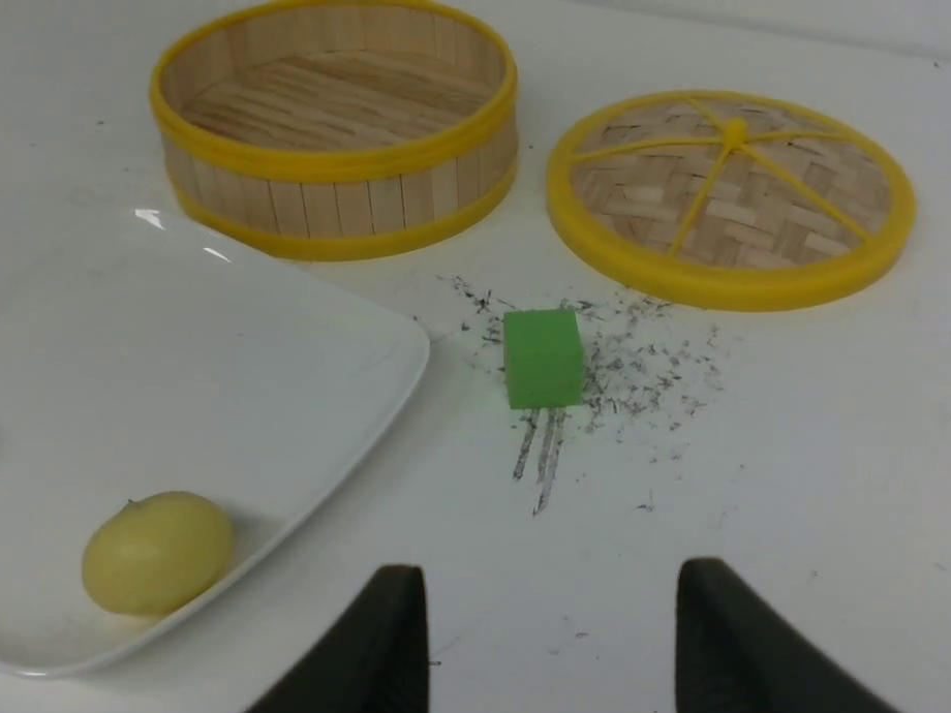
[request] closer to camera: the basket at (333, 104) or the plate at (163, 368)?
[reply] the plate
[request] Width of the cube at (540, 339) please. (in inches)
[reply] 1.4 in
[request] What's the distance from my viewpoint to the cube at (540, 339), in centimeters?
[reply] 44.0 cm
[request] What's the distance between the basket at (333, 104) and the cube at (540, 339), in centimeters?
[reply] 26.8 cm
